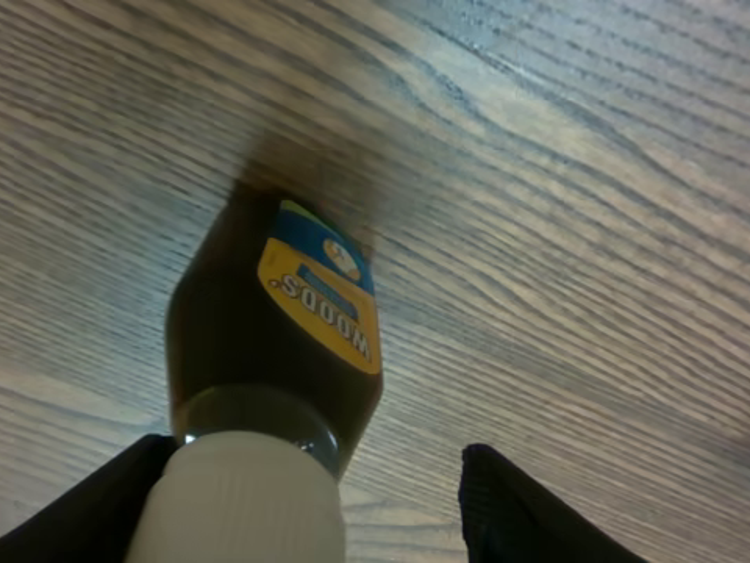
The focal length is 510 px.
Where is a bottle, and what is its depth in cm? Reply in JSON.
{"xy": [271, 330], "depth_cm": 9.7}
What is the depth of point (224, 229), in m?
0.132
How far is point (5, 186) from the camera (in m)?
0.156
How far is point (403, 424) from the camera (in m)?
0.193
